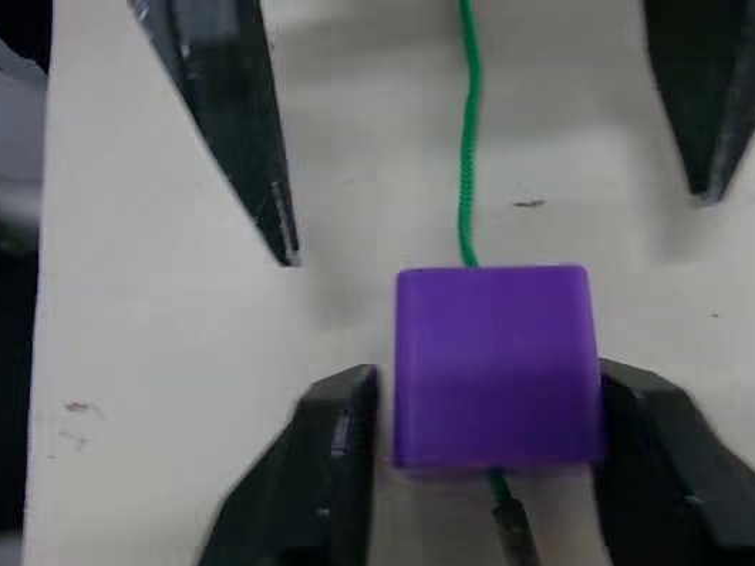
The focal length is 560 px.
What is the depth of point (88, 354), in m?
0.109
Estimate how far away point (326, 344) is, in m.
0.106
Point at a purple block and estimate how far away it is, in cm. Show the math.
Pixel: (496, 390)
Edges: (395, 371), (597, 366)
Size in pixels = sqrt((597 - 395)^2 + (371 - 366)^2) = 202 px
Actual size: about 2.8 cm
Depth = focal length * actual size / size in pixels = 560 * 2.8 / 202 = 7.8 cm
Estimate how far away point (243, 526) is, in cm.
6.2
